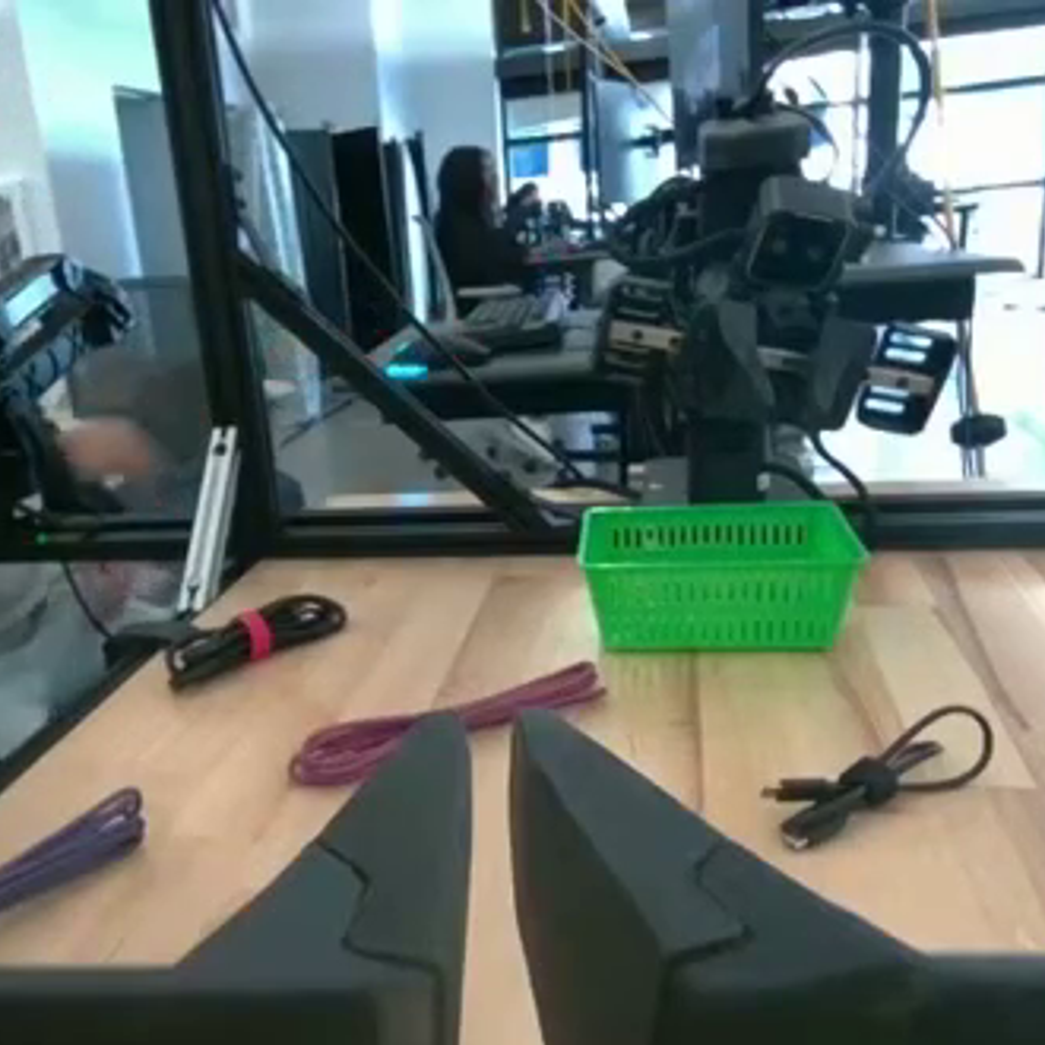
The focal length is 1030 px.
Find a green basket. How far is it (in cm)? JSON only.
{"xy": [707, 574], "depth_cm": 55.2}
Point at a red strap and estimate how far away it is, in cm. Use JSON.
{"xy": [251, 619], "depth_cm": 63.0}
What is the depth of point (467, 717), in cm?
51.9
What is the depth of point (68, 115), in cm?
430.2
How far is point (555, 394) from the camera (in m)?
1.23
